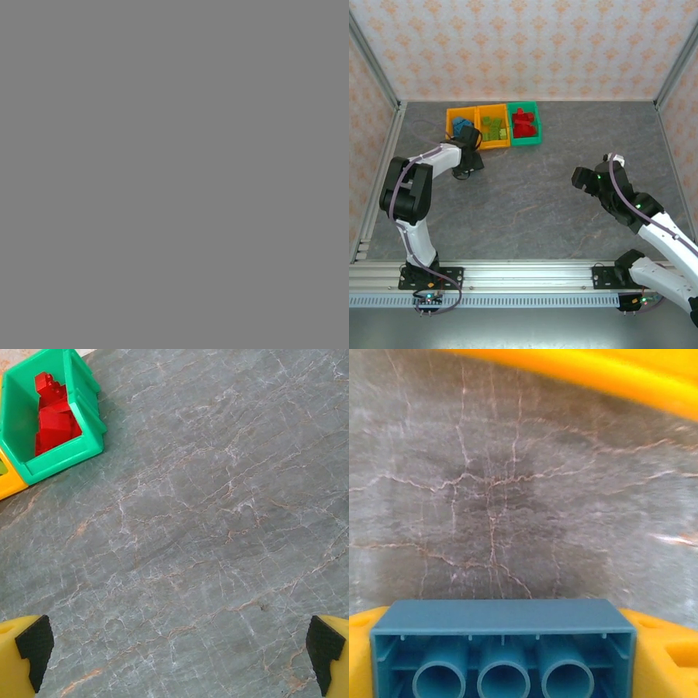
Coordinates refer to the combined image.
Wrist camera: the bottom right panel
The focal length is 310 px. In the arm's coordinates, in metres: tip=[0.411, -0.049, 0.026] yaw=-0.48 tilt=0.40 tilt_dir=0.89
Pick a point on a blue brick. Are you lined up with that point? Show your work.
Blue brick: at (502, 620)
Going straight down, the gripper lands at: (502, 625)
Error right in the picture ≈ -0.001 m
Error up in the picture ≈ 0.008 m
Picture right, in the arm's axes = (cos(yaw), sin(yaw)) = (cos(-0.48), sin(-0.48)) = (0.887, -0.462)
Picture up, in the arm's axes = (-sin(yaw), cos(yaw)) = (0.462, 0.887)
Move = error right · picture right + error up · picture up = -0.001 · (0.887, -0.462) + 0.008 · (0.462, 0.887) = (0.003, 0.008) m
Goal = tip + move = (0.411, -0.049) + (0.003, 0.008) = (0.414, -0.041) m
Length of the move = √(0.003² + 0.008²) = 0.009 m
Lined up (within 0.02 m)? 0.009 < 0.02, so yes
